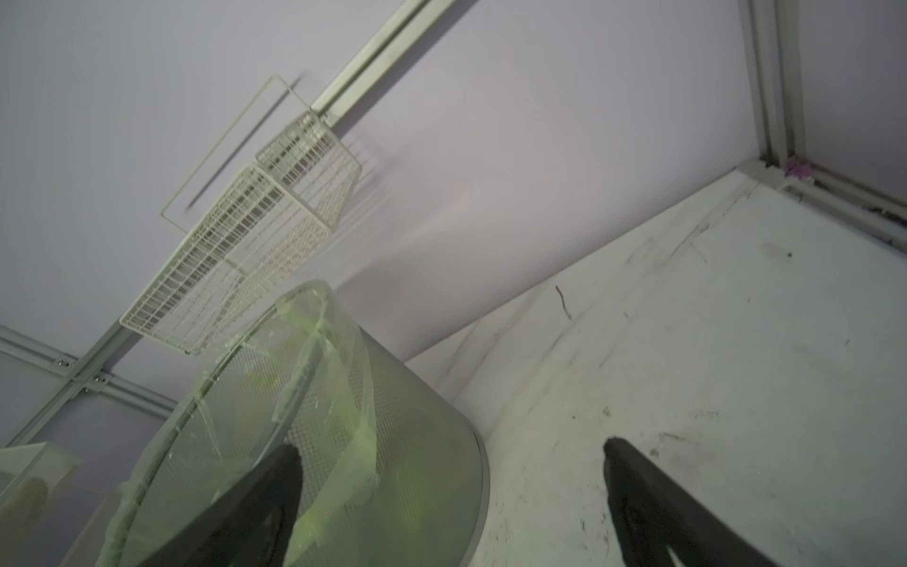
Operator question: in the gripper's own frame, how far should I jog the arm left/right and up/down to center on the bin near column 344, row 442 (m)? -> left: 0.074 metres, down: 0.119 metres
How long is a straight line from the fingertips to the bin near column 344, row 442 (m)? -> ~0.169 metres
